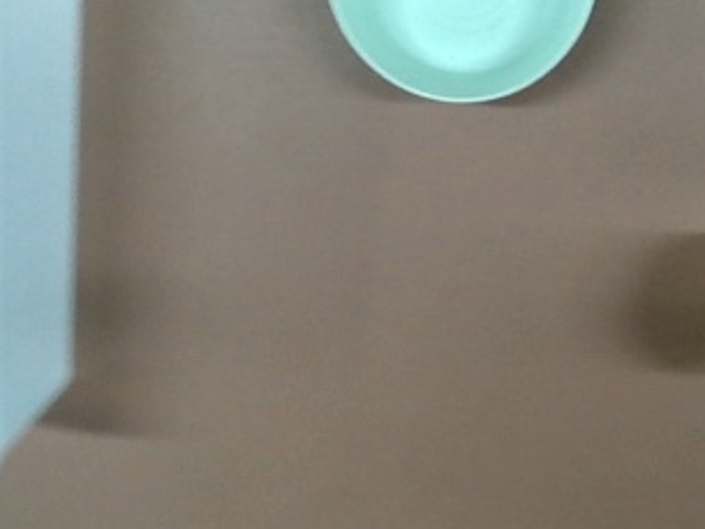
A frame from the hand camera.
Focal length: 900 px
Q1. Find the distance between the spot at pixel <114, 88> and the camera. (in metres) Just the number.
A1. 0.48

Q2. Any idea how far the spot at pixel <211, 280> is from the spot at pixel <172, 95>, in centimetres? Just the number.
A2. 10

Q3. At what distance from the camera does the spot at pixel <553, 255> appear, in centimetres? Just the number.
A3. 46

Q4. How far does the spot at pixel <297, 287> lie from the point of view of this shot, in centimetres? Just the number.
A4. 49

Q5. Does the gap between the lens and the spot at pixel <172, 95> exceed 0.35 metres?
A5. Yes.

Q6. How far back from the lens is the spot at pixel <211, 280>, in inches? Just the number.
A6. 20

